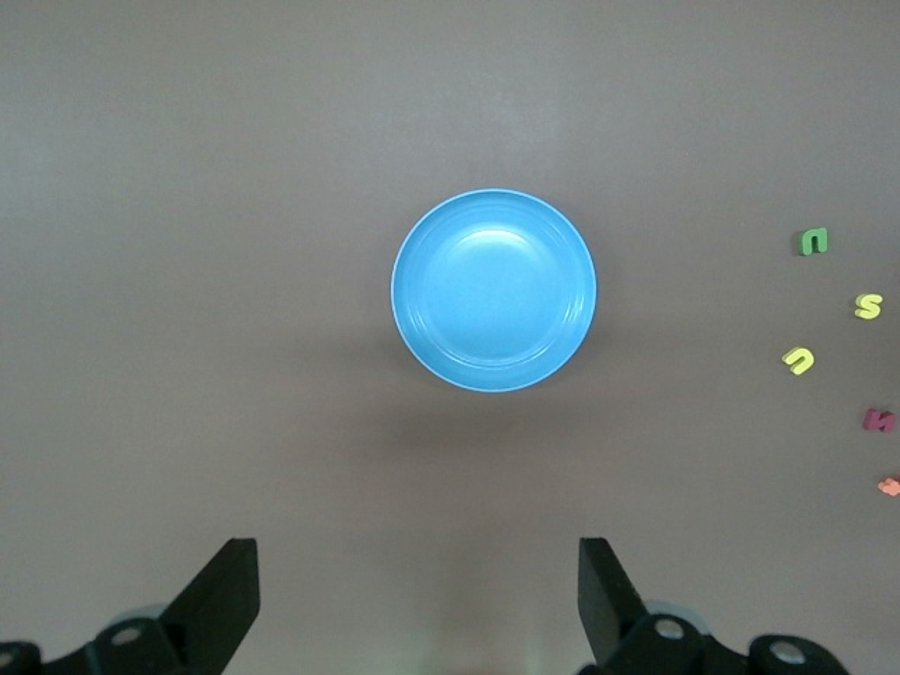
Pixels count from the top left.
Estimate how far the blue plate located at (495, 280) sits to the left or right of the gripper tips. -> right by 5 cm
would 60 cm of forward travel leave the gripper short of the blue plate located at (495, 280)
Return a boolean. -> false
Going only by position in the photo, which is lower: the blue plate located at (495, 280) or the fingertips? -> the fingertips
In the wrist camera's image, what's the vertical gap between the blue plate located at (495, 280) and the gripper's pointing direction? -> up by 9 cm
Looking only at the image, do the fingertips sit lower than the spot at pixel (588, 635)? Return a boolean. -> false
